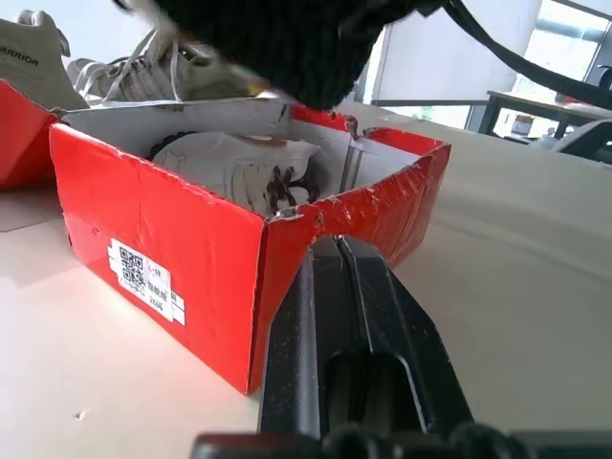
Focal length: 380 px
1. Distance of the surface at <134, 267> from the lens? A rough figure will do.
7 inches
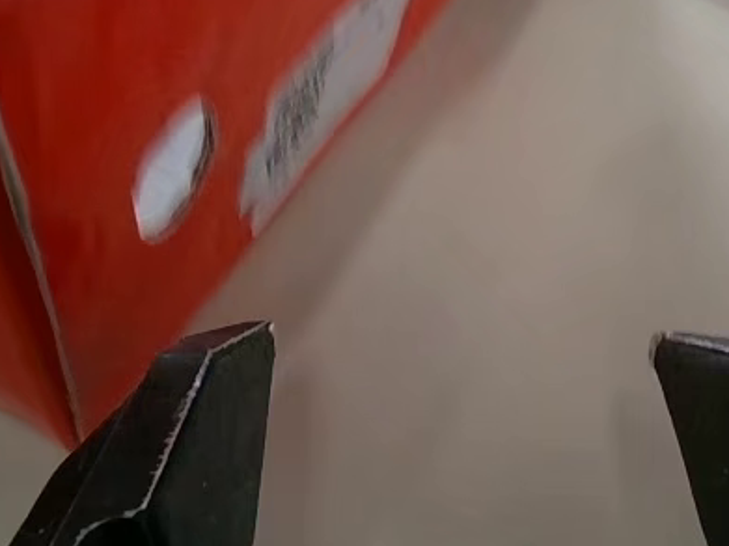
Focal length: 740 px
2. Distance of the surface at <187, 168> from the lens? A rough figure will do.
4 inches
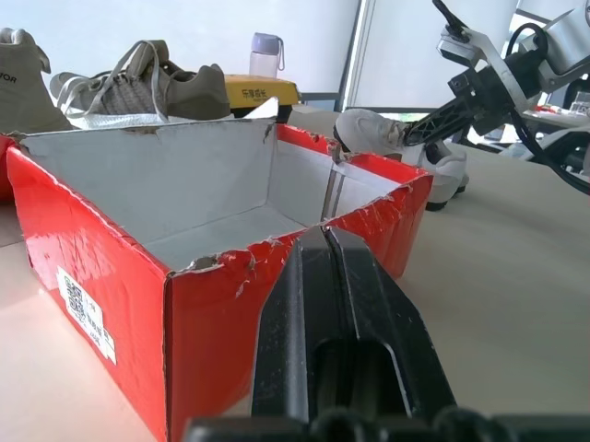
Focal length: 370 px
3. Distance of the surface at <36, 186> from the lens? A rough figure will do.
7 inches
